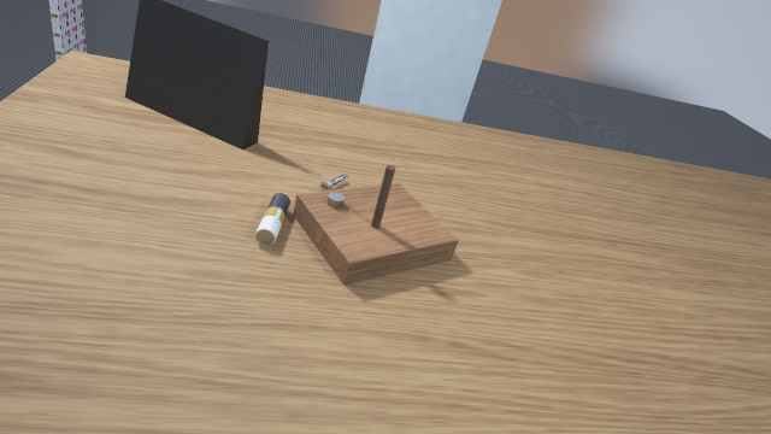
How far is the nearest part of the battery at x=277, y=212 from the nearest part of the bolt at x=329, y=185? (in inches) 1.8
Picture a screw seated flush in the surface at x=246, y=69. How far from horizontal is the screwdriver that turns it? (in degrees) 13
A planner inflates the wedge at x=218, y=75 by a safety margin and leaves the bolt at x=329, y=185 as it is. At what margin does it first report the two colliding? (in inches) 3.4
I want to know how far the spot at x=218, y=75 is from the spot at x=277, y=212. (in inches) 6.5
